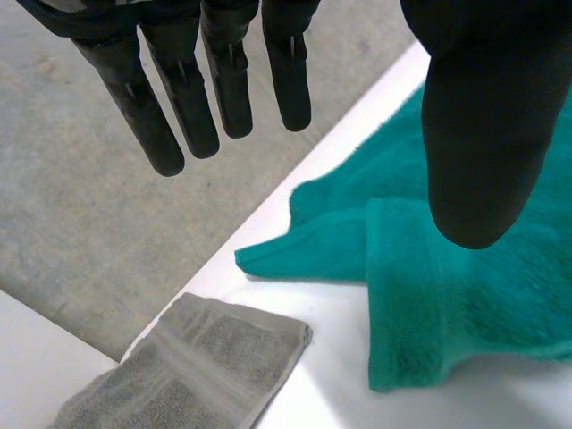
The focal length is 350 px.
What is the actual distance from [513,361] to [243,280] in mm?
349

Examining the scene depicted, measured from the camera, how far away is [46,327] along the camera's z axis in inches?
22.52

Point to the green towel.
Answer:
[483,295]

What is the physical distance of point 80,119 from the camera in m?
0.571

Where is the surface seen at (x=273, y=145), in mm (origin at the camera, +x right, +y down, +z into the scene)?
(-27, -141, 686)

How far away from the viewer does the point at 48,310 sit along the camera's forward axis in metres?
0.600

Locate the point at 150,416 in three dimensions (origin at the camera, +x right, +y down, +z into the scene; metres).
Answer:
(-0.132, 0.192, 0.336)

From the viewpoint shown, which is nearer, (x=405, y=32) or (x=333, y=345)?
(x=333, y=345)

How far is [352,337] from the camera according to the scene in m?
0.266

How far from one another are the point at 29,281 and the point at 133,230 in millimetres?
185

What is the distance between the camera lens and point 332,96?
2.327 ft

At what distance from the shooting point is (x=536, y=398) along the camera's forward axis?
17.1 centimetres

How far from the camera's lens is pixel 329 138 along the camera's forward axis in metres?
0.680

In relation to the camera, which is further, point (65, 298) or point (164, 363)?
point (65, 298)

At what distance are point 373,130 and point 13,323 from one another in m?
0.619

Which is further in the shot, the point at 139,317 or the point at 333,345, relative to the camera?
the point at 139,317

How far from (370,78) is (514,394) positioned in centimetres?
67.5

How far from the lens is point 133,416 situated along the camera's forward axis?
0.345 m
